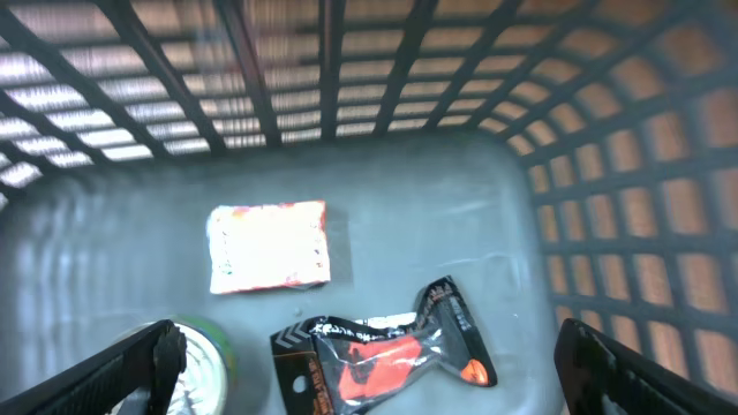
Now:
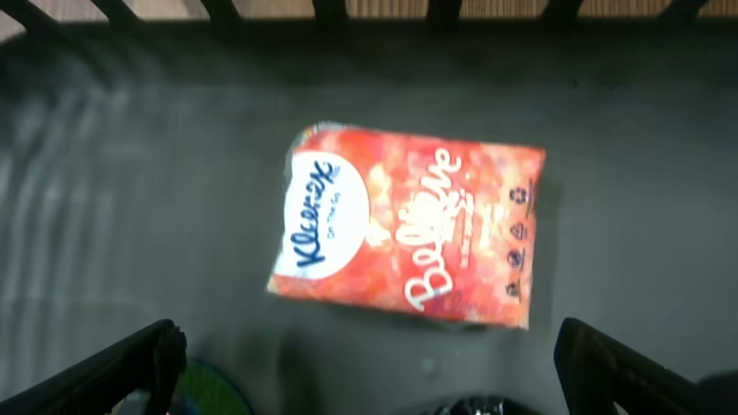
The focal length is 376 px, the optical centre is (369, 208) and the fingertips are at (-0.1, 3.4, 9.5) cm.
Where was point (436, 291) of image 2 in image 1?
[286, 273]
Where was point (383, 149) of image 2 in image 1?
[251, 215]
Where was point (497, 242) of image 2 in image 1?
[309, 247]
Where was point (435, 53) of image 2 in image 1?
[275, 157]
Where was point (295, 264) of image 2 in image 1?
[223, 277]
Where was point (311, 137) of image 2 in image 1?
[217, 216]
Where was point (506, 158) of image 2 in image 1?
[306, 210]
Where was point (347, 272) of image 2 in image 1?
[246, 275]
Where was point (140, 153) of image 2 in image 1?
[117, 229]
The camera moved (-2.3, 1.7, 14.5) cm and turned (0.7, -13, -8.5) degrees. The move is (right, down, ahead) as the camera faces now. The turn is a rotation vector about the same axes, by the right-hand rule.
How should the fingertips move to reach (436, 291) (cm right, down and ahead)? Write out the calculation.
Match in image 1: (286, 273)
Lens distortion: small
Without the rotation = (286, 273) rotated by (-0.7, 13, 8.5) degrees = (363, 270)
Disparity in x = 363 - 436 = -73 px
Pixels from centre = 363 - 369 = -6 px
Depth = (focal length · move right - pixels from centre · move ahead) / disparity = (376 · (-2.3) - (-6) · 14.5) / (-73) = (-864.8 - (-87)) / (-73) = -777.8 / (-73) = 10.7 cm
Right of the camera = (x - centre x) · depth / focal length = (436 - 369) · 10.7 / 376 = 1.9 cm
Down from the camera = (y - centre y) · depth / focal length = (291 - 208) · 10.7 / 376 = 2.4 cm
From the fingertips = (right, down, depth) - fingertips = (1.9, 2.4, 10.7) - (-0.1, 3.4, 9.5) = (2.0, -1.0, 1.2) cm
Would closing now pinch that exact spot? no
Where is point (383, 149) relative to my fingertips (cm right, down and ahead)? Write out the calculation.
Match in image 1: (251, 215)
Lens distortion: small
Without the rotation = (251, 215) rotated by (-0.7, 13, 8.5) degrees = (340, 209)
Disparity in y = 209 - 149 = 60 px
Pixels from centre = 209 - 208 = 1 px
Depth = (focal length · move down - pixels from centre · move ahead) / disparity = (376 · 1.7 - 1 · 14.5) / 60 = (639.2 - 14.5) / 60 = 624.7 / 60 = 10.4 cm
Right of the camera = (x - centre x) · depth / focal length = (383 - 369) · 10.4 / 376 = 0.4 cm
Down from the camera = (y - centre y) · depth / focal length = (149 - 208) · 10.4 / 376 = -1.6 cm
From the fingertips = (right, down, depth) - fingertips = (0.4, -1.6, 10.4) - (-0.1, 3.4, 9.5) = (0.5, -5.0, 0.9) cm
Would closing now pinch that exact spot? no
